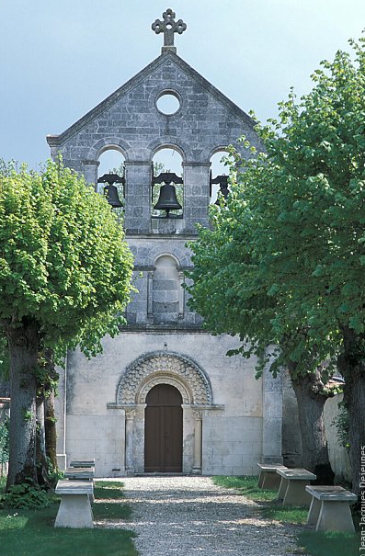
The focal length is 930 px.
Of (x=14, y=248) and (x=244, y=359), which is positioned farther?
(x=244, y=359)

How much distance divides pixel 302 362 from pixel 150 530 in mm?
4329

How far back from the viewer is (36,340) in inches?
723

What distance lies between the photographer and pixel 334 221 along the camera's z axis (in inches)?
478

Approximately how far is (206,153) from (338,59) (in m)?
13.0

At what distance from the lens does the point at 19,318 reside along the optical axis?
17201 mm

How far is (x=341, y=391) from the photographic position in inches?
798

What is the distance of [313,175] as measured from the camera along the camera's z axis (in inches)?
513

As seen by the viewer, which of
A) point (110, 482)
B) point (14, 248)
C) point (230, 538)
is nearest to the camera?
point (230, 538)

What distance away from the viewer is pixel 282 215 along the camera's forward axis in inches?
490

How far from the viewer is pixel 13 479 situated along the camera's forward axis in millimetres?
17428

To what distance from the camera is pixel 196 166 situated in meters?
26.7

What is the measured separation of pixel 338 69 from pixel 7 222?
661 centimetres

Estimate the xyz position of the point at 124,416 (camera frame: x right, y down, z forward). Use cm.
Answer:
(-170, 408, 2721)

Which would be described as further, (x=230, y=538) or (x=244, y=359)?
(x=244, y=359)

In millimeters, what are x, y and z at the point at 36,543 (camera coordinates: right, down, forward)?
(-1959, 3561, 12413)

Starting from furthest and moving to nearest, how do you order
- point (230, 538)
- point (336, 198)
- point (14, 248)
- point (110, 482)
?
point (110, 482) → point (14, 248) → point (230, 538) → point (336, 198)

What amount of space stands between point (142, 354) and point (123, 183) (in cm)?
507

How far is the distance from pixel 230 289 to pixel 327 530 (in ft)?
14.4

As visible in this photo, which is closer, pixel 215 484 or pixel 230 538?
pixel 230 538

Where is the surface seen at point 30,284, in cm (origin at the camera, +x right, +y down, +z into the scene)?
(-273, 12, 1667)

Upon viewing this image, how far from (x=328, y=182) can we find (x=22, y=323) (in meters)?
7.64

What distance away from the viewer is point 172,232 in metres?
26.9
